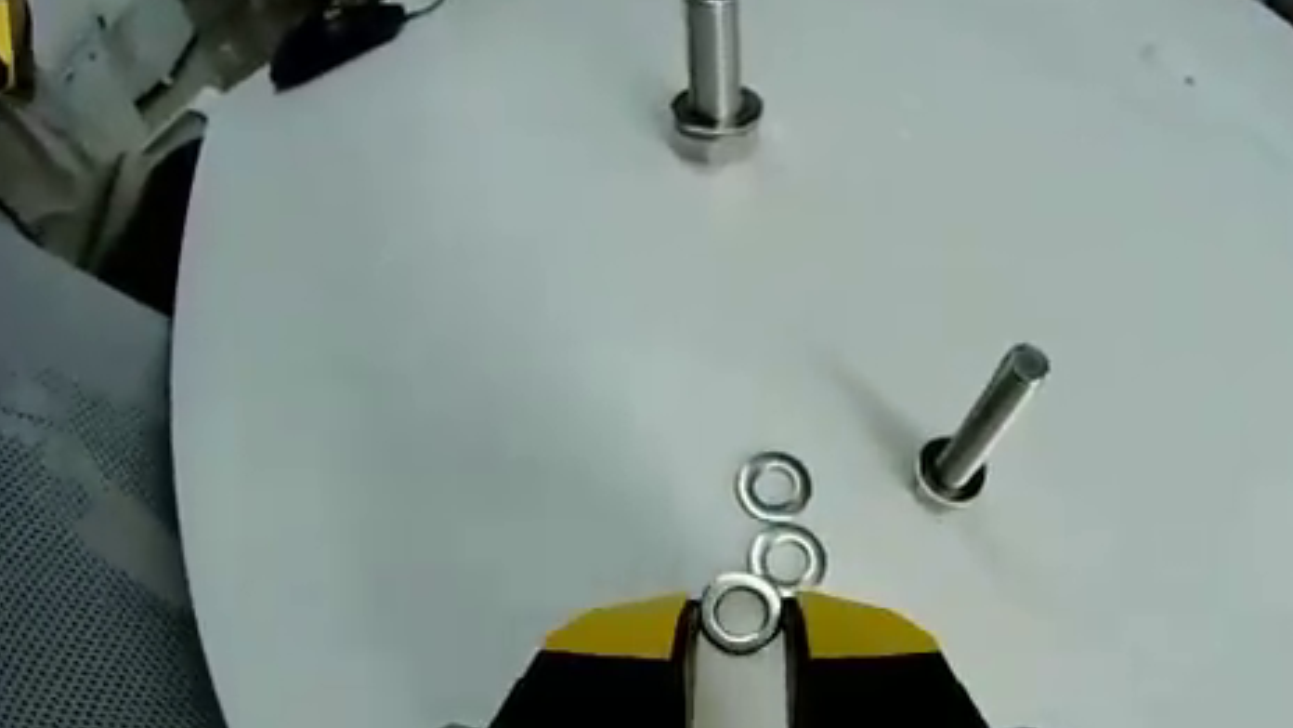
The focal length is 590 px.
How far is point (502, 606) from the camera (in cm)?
13.1
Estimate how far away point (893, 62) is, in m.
0.268
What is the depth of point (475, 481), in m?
0.151
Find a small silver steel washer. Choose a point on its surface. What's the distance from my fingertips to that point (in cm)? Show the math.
Where the fingertips would meet: at (771, 574), depth ~ 12.8 cm
Small silver steel washer: at (770, 464), depth ~ 15.2 cm
Ahead = object depth - fingertip depth = 15.2 - 12.8 = 2.4 cm
Right of the fingertips ~ 0.1 cm
Down from the fingertips ~ -2.1 cm
Distance = sqrt(ahead**2 + right**2 + down**2) = sqrt(2.4**2 + 0.1**2 + (-2.1)**2) = 3.2 cm
